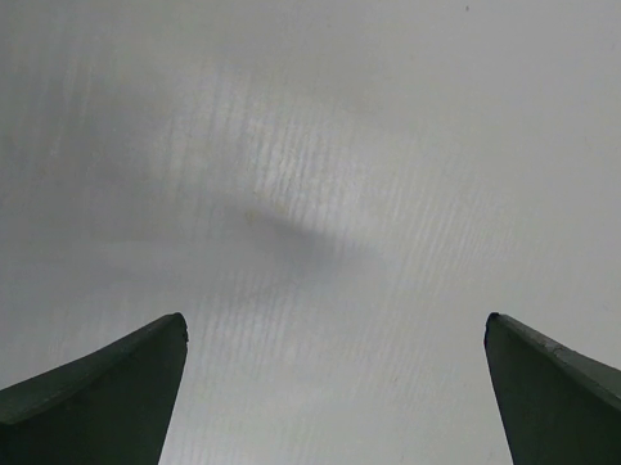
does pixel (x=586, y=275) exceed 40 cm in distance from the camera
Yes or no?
No
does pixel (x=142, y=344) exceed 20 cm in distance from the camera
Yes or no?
No
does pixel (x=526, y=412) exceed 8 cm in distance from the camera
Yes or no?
Yes
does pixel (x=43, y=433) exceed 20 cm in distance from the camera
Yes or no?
No
